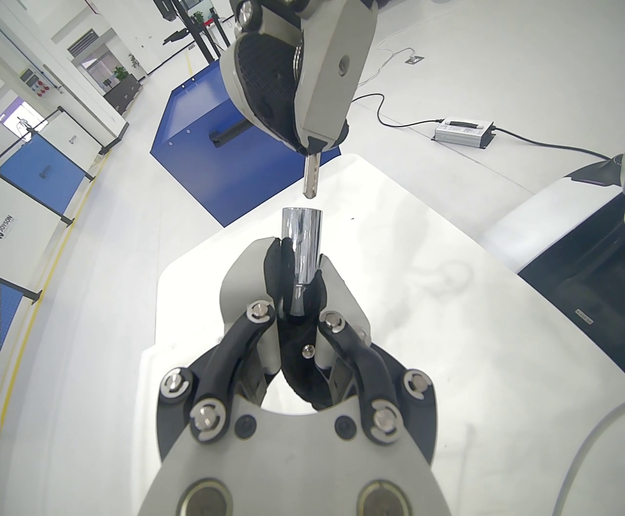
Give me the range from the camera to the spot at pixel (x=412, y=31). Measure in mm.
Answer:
2245
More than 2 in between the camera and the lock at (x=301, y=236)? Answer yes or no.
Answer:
yes
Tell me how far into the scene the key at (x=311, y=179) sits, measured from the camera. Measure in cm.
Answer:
10.9
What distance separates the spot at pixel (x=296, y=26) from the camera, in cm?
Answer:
8.9
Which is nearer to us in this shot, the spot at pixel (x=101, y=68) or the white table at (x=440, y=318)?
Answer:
white table at (x=440, y=318)
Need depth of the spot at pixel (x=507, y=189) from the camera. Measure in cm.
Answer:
100.6
